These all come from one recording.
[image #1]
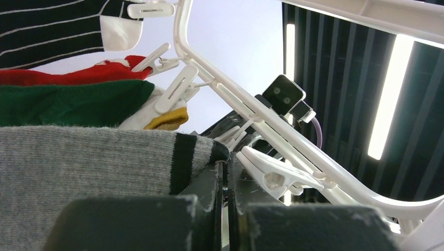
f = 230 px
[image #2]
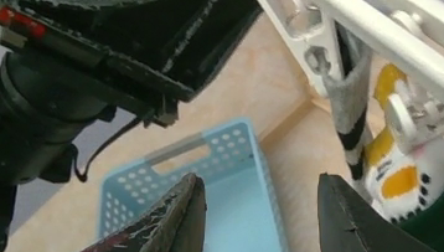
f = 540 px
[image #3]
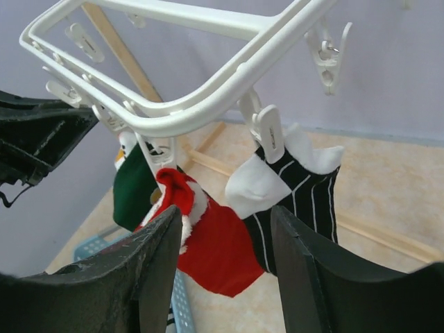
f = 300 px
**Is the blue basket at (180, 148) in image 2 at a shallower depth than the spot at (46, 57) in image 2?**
nope

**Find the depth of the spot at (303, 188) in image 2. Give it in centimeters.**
66.0

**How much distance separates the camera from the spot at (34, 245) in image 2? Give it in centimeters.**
80.6

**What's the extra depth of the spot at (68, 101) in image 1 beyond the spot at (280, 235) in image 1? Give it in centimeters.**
16.4

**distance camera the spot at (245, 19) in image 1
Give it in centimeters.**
77.5

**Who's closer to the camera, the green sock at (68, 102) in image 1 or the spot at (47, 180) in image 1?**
spot at (47, 180) in image 1

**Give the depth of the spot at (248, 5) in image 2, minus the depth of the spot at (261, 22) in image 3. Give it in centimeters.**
6.7

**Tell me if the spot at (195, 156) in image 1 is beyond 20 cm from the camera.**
nope

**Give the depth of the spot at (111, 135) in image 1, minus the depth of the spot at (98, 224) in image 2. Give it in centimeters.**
-59.4

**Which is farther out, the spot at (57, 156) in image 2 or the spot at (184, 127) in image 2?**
spot at (184, 127) in image 2

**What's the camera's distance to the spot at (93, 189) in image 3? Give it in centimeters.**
89.8

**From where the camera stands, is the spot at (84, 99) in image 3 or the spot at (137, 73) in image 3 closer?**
spot at (84, 99) in image 3

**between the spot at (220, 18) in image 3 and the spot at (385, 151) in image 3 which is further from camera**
spot at (385, 151) in image 3

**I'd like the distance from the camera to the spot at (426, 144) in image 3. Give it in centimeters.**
58.0

